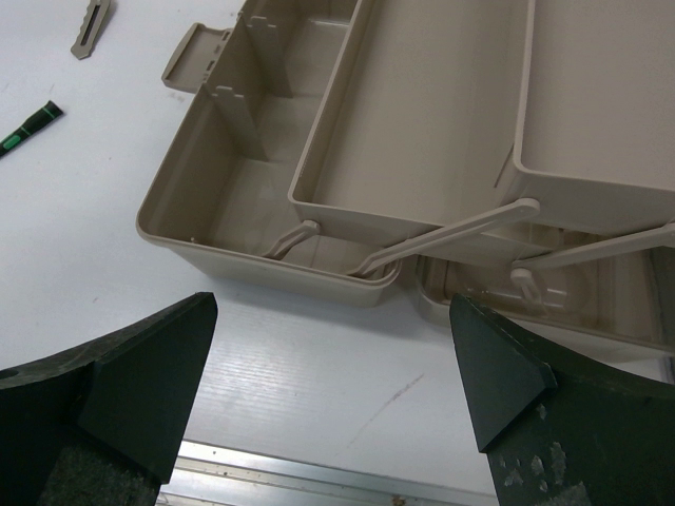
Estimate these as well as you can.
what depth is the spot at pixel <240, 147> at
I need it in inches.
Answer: 18.0 inches
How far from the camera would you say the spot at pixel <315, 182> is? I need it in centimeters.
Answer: 30.0 centimeters
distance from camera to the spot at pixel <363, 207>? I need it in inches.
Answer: 11.7 inches
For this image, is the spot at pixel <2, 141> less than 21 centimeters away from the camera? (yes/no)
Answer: no
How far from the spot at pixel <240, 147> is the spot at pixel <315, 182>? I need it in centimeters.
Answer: 19.6 centimeters
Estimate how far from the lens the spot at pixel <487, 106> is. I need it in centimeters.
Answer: 33.0 centimeters
